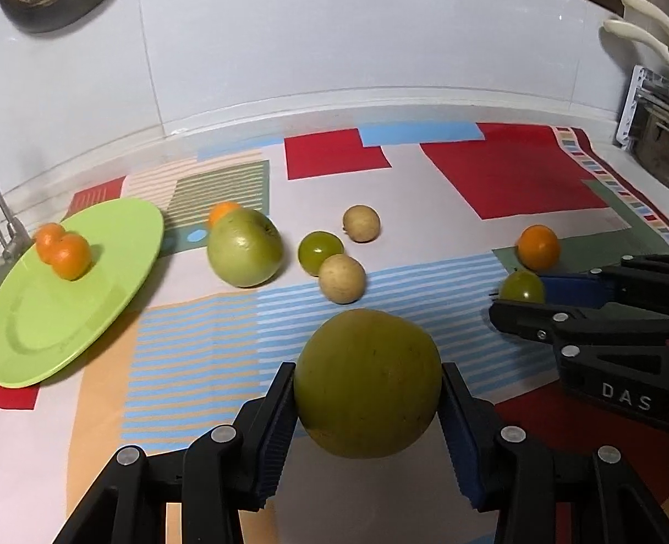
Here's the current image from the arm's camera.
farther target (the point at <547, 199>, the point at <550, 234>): The point at <547, 199>.
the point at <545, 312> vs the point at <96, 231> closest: The point at <545, 312>.
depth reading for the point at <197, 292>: 8.6 in.
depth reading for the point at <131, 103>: 12.6 in.
